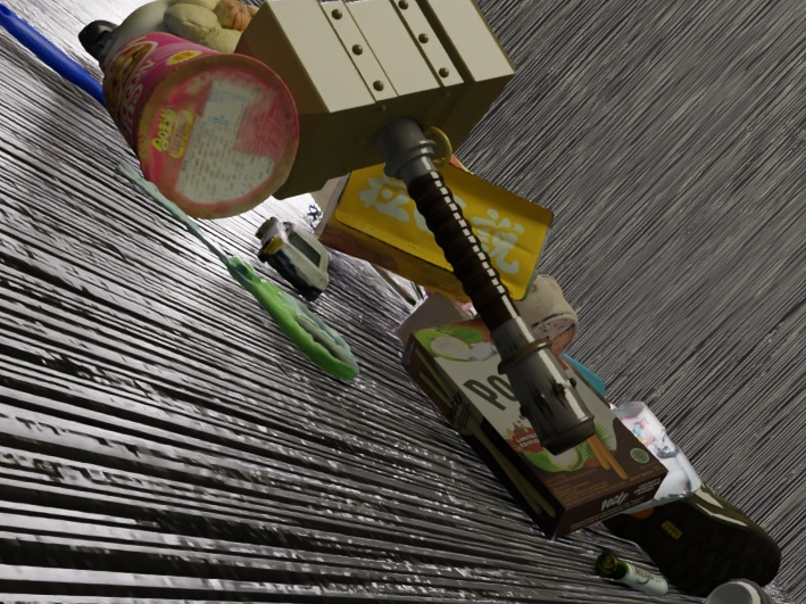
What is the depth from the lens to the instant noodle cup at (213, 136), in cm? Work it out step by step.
Edges: (108, 112), (297, 112)
Physical size parallel to the image plane ≈ 11.4 cm
Size in the image = 297 - 108 = 189 px
Focal length ≈ 1040 px
Depth = focal length × physical size / size in the image = 1040 × 11.4 / 189 = 62.7 cm
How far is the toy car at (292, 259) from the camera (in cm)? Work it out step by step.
Edges: (261, 224), (328, 284)
Physical size parallel to the image plane ≈ 6.1 cm
Size in the image = √((328 - 261)² + (284 - 224)²) = 90 px
Depth = focal length × physical size / size in the image = 1040 × 6.1 / 90 = 70.5 cm
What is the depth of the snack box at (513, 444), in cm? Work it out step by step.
Edges: (445, 324), (612, 516)
Physical size parallel to the image plane ≈ 18.5 cm
Size in the image = √((612 - 445)² + (516 - 324)²) = 254 px
Depth = focal length × physical size / size in the image = 1040 × 18.5 / 254 = 75.7 cm
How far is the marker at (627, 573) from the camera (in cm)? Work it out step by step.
Edges: (596, 560), (667, 593)
Physical size parallel to the image plane ≈ 5.9 cm
Size in the image = √((667 - 596)² + (593 - 560)²) = 78 px
Depth = focal length × physical size / size in the image = 1040 × 5.9 / 78 = 78.7 cm
